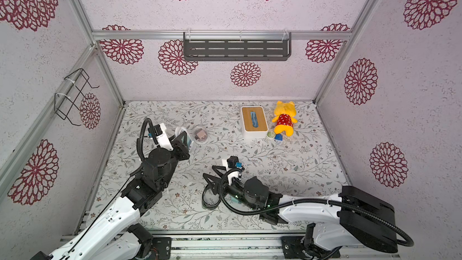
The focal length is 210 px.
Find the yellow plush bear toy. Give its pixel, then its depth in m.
(285, 112), 1.090 m
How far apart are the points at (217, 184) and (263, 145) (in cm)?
46.2
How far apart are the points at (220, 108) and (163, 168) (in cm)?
72.3
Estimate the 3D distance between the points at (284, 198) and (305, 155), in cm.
48.0
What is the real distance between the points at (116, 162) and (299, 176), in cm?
85.8
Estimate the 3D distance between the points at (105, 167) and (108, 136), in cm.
22.1
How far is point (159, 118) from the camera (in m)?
1.17
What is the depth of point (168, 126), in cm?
112.4
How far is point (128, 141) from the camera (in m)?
1.07
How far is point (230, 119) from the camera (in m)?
1.16
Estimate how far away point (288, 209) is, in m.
0.57
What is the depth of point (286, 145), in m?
1.04
